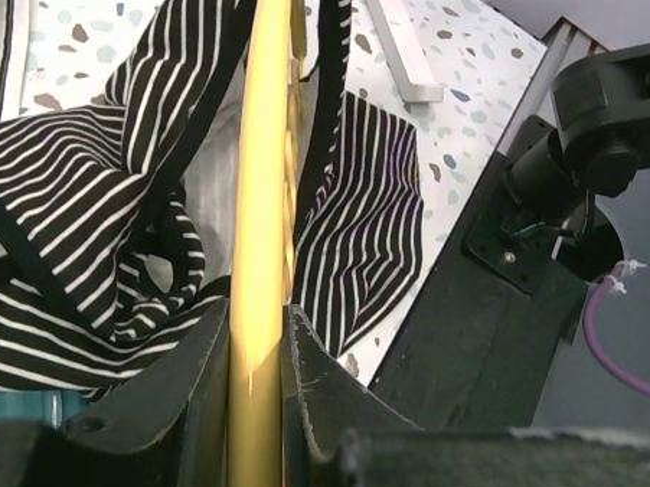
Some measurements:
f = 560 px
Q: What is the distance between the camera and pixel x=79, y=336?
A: About 0.231 meters
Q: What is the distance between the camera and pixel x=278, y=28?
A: About 0.161 meters
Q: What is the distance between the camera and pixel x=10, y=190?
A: About 0.241 meters
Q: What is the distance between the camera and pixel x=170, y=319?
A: About 0.257 meters
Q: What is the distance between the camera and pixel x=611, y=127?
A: About 0.384 meters
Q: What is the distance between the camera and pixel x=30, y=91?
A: About 0.391 meters
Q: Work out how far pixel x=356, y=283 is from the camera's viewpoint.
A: About 0.404 meters
